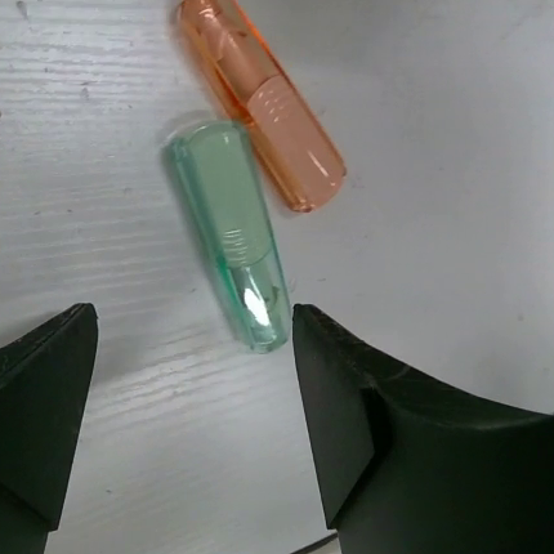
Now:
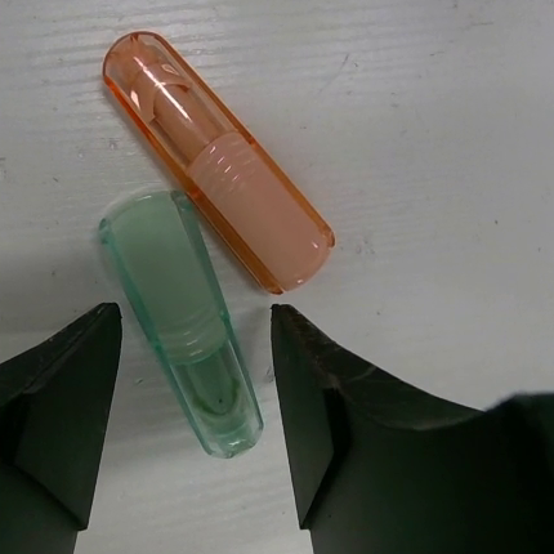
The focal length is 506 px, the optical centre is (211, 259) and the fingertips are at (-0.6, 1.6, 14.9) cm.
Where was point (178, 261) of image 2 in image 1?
[238, 179]
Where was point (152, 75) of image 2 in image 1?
[220, 22]
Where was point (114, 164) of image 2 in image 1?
[177, 97]
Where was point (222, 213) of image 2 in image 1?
[270, 142]
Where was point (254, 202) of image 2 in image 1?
[294, 135]
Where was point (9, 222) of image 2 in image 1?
[89, 141]
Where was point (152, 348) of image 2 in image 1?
[210, 254]
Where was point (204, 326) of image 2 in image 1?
[253, 237]
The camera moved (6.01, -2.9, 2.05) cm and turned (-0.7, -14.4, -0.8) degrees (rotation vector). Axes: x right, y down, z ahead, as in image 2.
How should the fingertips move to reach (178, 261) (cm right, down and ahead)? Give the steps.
Match in image 1: (238, 179)
Lens distortion: small
Corrected for the turn = (238, 179) rotated by (0.7, 14.4, 0.8) degrees = (372, 170)
Parallax in x = 372 - 178 = 194 px
Pixels from centre = 372 - 211 = 161 px
Depth = (focal length × move right - pixels from centre × move ahead) / parallax = (506 × 6.01 - 161 × 2.05) / 194 = (3041.06 - 330.05) / 194 = 2711.01 / 194 = 14.0 cm
Right of the camera = (x - centre x) × depth / focal length = (178 - 211) × 14.0 / 506 = -0.9 cm
Down from the camera = (y - centre y) × depth / focal length = (261 - 259) × 14.0 / 506 = 0.1 cm
Offset = (right, down, depth) - fingertips = (-0.9, 0.1, 14.0) - (-0.6, 1.6, 14.9) = (-0.3, -1.5, -0.9) cm
Between the fingers? maybe
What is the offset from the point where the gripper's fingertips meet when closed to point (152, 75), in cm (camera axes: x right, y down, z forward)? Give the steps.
Match in image 1: (220, 22)
Lens distortion: small
Corrected for the turn = (220, 22) rotated by (0.7, 14.4, 0.8) degrees = (355, 6)
Parallax in x = 355 - 152 = 203 px
Pixels from centre = 355 - 211 = 144 px
Depth = (focal length × move right - pixels from centre × move ahead) / parallax = (506 × 6.01 - 144 × 2.05) / 203 = (3041.06 - 295.2) / 203 = 2745.86 / 203 = 13.5 cm
Right of the camera = (x - centre x) × depth / focal length = (152 - 211) × 13.5 / 506 = -1.6 cm
Down from the camera = (y - centre y) × depth / focal length = (75 - 259) × 13.5 / 506 = -4.9 cm
Offset = (right, down, depth) - fingertips = (-1.6, -4.9, 13.5) - (-0.6, 1.6, 14.9) = (-1.0, -6.5, -1.4) cm
Between the fingers? no
